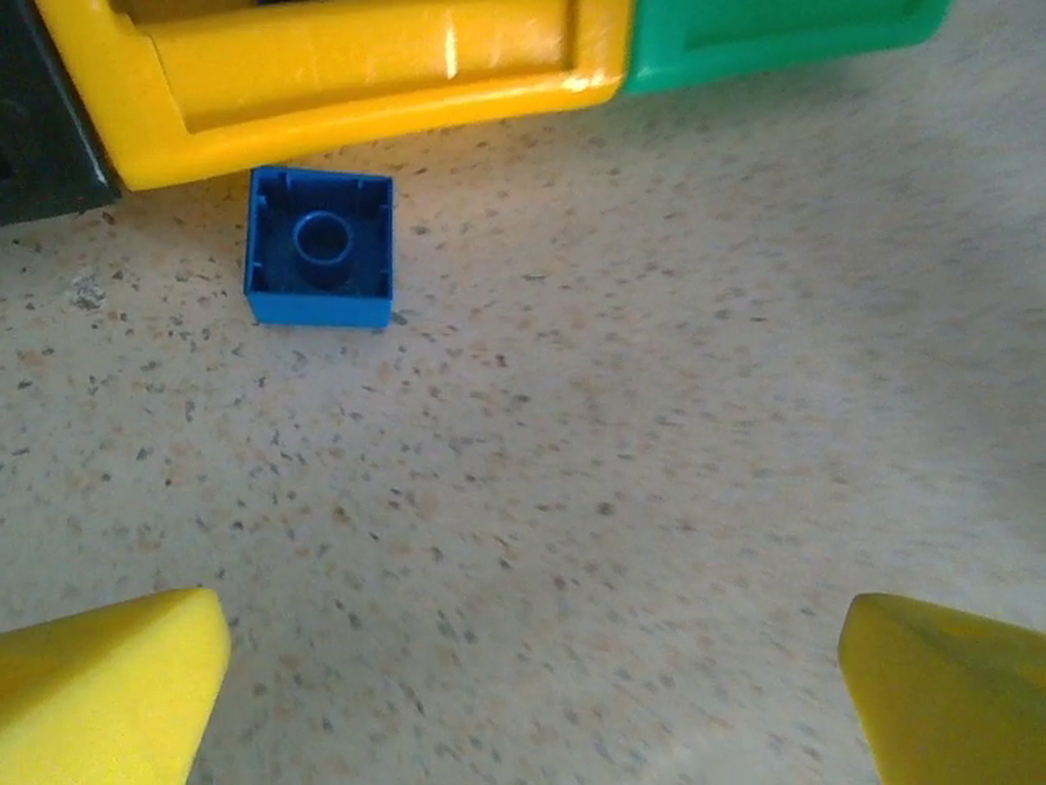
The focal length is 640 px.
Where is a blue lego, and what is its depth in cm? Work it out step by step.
Position in the image: (317, 270)
Edge pixels: (316, 324), (325, 173)
Apparent size = sqrt((325 - 316)^2 + (324 - 173)^2) = 151 px
Actual size ≈ 3.5 cm
Distance = focal length * actual size / apparent size = 640 * 3.5 / 151 = 14.8 cm
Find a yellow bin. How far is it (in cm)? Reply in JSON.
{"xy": [198, 89], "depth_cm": 12.4}
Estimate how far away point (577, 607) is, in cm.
16.3
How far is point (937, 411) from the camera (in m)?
0.207
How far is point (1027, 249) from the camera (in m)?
0.235
